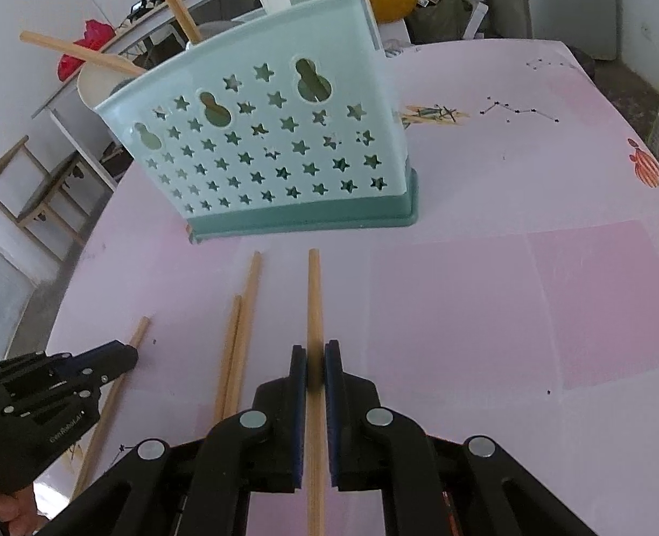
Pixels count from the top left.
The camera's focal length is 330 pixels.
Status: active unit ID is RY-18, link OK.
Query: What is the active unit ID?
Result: RY-18
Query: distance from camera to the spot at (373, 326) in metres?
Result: About 0.177 m.
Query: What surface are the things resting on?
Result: They are on a table with a pale pink and white patterned covering.
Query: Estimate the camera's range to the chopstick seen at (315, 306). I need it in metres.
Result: About 0.147 m.
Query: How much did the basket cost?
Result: I can't tell its price from the photo.
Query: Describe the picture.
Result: A black gripper is around a thin wooden stick on a pinkish table, with more sticks nearby and a pale green basket with star-shaped holes behind them.
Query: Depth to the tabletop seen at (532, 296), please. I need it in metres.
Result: About 0.156 m.
